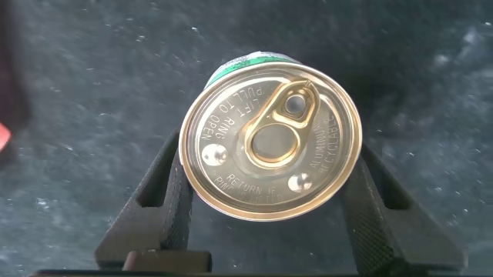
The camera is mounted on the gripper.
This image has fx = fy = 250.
- width across the can at column 269, row 148: 7 cm
